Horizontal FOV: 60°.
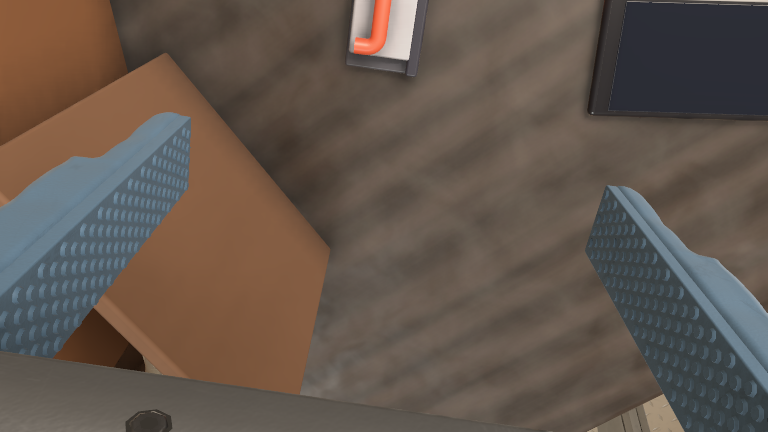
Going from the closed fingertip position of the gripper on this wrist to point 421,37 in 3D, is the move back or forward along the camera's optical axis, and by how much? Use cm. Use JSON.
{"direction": "forward", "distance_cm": 20.9}

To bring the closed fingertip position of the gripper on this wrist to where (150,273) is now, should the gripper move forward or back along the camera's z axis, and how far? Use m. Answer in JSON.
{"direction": "forward", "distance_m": 0.084}

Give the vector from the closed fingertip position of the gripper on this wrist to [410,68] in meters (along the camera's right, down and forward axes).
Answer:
(0.014, -0.086, 0.217)

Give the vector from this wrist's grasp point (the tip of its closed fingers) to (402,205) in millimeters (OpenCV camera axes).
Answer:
(10, 2, 271)

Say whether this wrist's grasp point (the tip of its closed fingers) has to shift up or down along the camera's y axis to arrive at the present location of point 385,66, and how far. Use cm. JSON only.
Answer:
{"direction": "up", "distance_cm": 8.8}

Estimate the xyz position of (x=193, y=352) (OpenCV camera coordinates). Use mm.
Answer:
(-83, 59, 287)

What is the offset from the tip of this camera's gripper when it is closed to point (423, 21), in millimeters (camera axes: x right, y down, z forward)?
(21, -112, 205)

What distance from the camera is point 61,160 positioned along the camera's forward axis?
11.11 inches

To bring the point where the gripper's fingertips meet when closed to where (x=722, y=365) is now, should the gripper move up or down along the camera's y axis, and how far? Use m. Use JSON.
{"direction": "down", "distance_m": 0.039}

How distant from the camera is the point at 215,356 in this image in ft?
0.98

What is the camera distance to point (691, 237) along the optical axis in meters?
0.48

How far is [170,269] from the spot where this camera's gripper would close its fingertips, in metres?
0.15

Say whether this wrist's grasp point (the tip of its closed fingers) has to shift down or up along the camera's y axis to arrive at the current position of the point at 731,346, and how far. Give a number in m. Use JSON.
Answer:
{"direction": "down", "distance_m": 0.035}

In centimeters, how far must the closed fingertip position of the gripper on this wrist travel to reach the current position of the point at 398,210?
27.3

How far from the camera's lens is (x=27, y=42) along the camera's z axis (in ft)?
1.07

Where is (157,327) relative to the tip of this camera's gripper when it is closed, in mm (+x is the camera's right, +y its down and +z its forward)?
(-98, 56, 68)

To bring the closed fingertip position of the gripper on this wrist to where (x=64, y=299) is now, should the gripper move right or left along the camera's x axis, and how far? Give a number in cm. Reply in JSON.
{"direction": "left", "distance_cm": 6.6}

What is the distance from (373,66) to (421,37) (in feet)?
0.12
